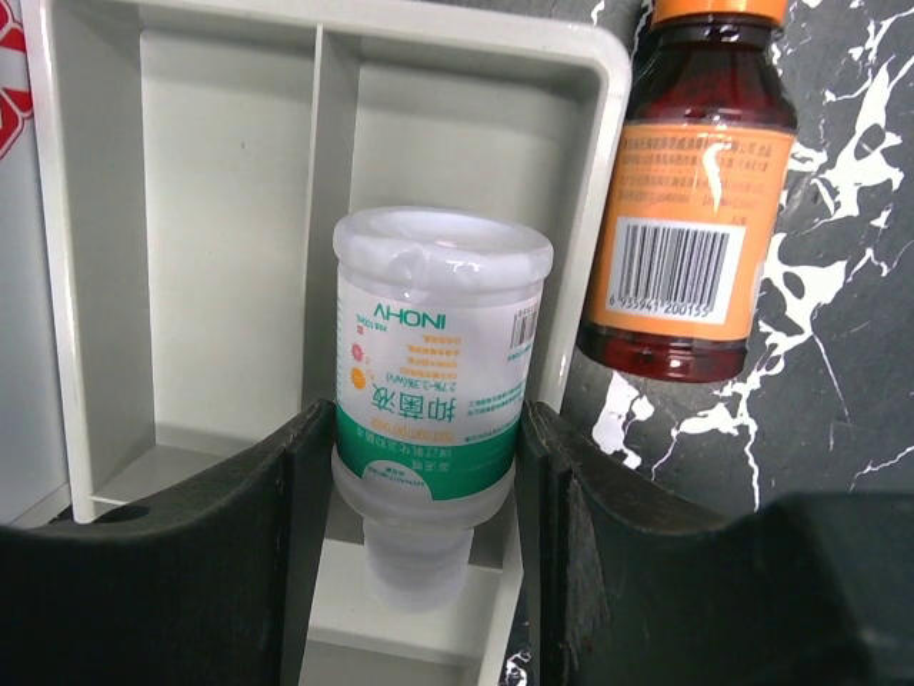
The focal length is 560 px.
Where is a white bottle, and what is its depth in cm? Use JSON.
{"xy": [439, 286], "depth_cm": 10.1}
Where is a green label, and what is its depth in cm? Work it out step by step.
Pixel: (452, 470)
Edge pixels: (338, 450), (509, 462)
Apparent size = sqrt((509 - 338)**2 + (462 - 450)**2) = 171 px
True size ~ 3.9 cm
Distance from the camera = focal length * true size / apparent size = 560 * 3.9 / 171 = 12.8 cm
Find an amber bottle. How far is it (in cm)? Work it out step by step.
Pixel: (709, 129)
Edge pixels: (616, 166), (778, 202)
Apparent size = sqrt((778 - 616)**2 + (202 - 166)**2) = 166 px
True size ~ 3.7 cm
Distance from the camera = focal length * true size / apparent size = 560 * 3.7 / 166 = 12.5 cm
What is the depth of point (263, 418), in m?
0.196
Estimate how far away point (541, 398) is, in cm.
15.3
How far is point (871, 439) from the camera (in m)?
0.183
